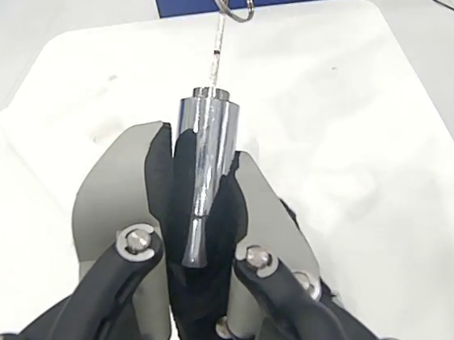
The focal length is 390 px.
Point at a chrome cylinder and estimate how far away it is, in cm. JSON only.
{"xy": [208, 113], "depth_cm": 12.1}
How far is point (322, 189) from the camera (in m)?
0.403
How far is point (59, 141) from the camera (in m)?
0.473
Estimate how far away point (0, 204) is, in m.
0.430
